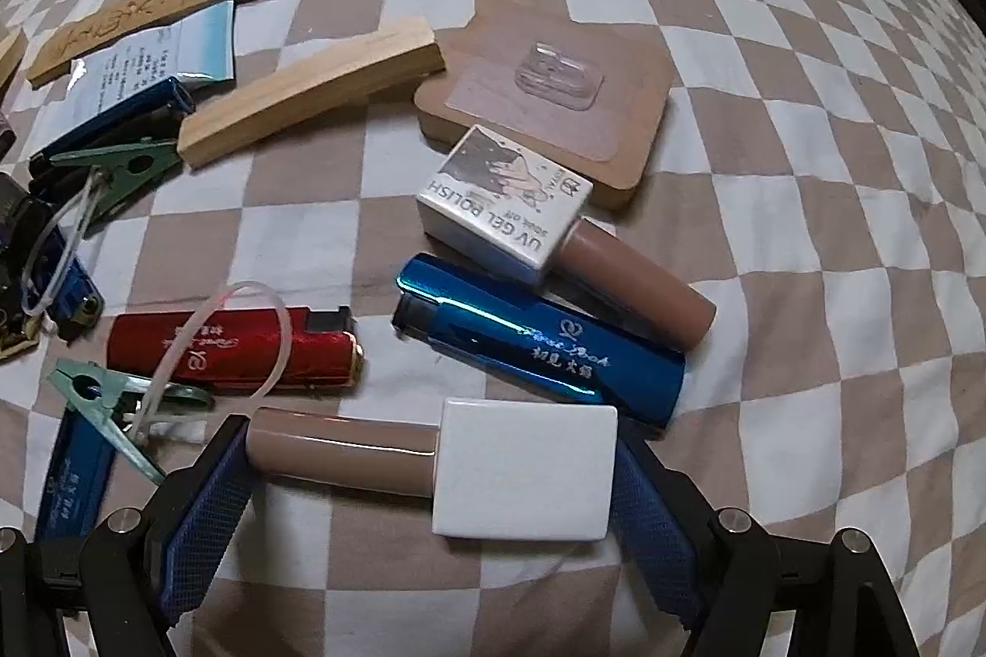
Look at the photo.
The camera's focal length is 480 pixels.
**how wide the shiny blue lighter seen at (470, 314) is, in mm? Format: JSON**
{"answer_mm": 21}

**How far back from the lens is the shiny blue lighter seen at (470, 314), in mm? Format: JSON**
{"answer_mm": 121}

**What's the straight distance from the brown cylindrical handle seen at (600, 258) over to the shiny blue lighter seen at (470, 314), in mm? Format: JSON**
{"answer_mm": 36}

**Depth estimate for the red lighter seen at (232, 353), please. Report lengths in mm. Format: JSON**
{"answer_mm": 122}

